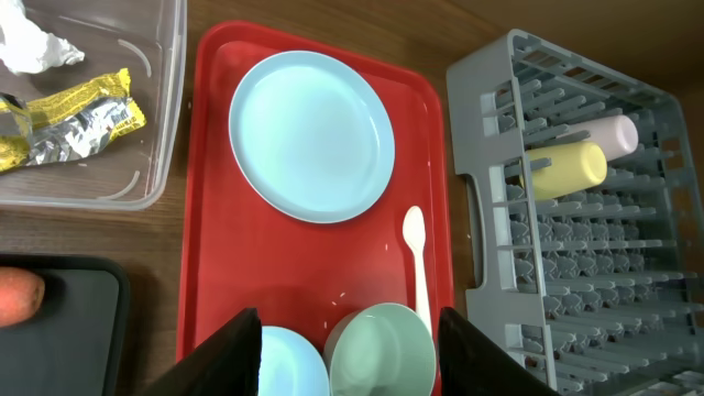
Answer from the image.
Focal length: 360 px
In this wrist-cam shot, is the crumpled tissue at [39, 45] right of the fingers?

no

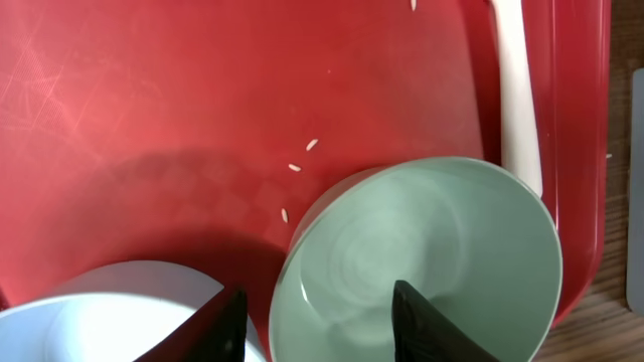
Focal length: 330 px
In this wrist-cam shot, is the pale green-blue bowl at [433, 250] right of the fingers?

yes

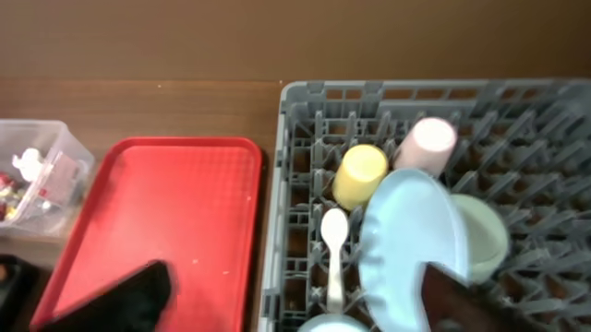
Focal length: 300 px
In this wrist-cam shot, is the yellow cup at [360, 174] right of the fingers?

yes

